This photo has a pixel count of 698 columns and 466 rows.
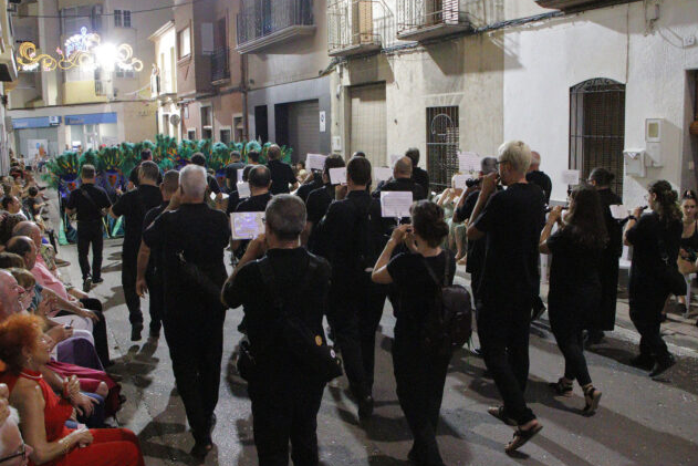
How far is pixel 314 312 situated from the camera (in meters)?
3.36

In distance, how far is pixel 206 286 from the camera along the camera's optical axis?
4.46 metres

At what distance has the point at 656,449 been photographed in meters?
4.48

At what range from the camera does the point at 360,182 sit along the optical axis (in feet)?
17.0

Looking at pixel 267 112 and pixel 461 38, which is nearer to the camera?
pixel 461 38

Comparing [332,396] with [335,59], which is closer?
[332,396]

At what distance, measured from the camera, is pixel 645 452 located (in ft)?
14.6

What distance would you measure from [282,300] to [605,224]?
10.3 ft

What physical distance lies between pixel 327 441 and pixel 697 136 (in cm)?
671

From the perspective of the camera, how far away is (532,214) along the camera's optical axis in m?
4.45

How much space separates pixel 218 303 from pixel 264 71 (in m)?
18.4

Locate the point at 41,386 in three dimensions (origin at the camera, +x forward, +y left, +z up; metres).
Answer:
(3.18, 1.44, -0.72)

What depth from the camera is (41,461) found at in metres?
3.01

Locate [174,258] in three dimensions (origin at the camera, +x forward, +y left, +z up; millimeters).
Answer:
(4479, 1151, -167)

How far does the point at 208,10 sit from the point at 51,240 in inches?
717

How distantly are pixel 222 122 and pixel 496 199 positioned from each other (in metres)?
22.8

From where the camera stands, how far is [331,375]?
3.30 metres

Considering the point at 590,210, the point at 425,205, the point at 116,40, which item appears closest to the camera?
the point at 425,205

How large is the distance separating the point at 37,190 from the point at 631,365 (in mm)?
10463

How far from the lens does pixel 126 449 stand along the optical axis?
11.0 ft

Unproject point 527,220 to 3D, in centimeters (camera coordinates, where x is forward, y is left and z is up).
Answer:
(444, -116, 8)

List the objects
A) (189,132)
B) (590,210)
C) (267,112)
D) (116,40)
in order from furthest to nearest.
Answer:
(116,40), (189,132), (267,112), (590,210)

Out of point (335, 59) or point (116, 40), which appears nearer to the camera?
point (335, 59)
